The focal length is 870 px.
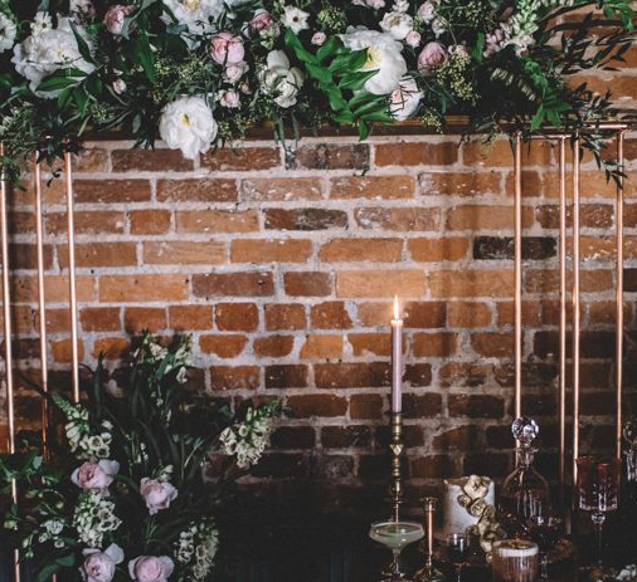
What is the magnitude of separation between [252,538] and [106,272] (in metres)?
0.70

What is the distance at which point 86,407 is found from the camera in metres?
1.89

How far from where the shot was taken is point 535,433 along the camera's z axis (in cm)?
169

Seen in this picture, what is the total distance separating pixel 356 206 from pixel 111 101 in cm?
58

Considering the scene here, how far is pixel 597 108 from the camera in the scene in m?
1.82

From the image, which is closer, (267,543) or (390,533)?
(390,533)

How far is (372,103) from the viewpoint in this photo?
174 cm

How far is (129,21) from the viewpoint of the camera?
5.85ft

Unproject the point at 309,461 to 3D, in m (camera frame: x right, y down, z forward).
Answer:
(-0.02, 0.40, 2.04)

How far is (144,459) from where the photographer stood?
184cm

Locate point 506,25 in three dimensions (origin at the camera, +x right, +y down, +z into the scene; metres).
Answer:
(0.39, -0.54, 1.78)

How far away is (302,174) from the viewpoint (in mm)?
2000

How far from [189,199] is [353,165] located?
1.27ft

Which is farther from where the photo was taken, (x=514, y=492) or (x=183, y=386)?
(x=183, y=386)

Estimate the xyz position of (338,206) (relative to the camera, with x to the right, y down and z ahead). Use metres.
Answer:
(0.05, -0.19, 2.00)

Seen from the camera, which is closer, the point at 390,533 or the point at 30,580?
the point at 390,533

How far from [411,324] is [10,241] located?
3.15 ft

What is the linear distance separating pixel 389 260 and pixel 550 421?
0.53 metres

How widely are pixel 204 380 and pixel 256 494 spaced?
30 cm

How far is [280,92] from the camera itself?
1.75 meters

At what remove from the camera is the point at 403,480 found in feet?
6.58
